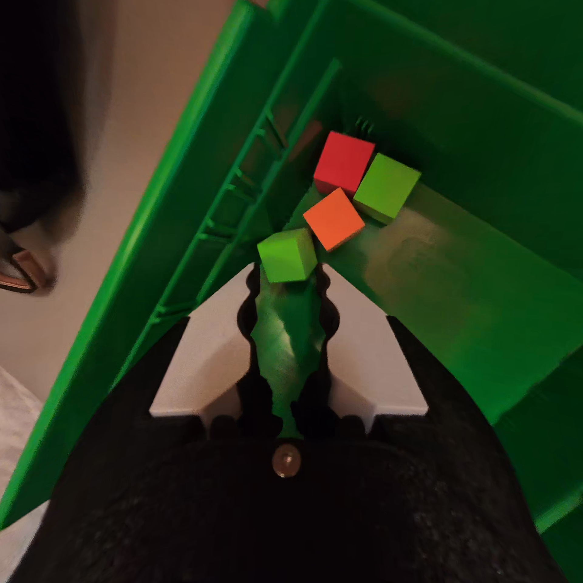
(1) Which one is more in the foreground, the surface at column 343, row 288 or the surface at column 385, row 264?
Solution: the surface at column 343, row 288
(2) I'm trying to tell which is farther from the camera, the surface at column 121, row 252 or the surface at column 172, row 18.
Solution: the surface at column 172, row 18
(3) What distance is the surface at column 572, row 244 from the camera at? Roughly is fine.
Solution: 12 centimetres
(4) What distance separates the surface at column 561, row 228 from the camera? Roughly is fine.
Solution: 11 centimetres
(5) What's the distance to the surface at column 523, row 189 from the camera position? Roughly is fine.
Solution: 10 centimetres
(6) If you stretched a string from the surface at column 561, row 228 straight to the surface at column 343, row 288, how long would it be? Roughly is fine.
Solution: 10 centimetres
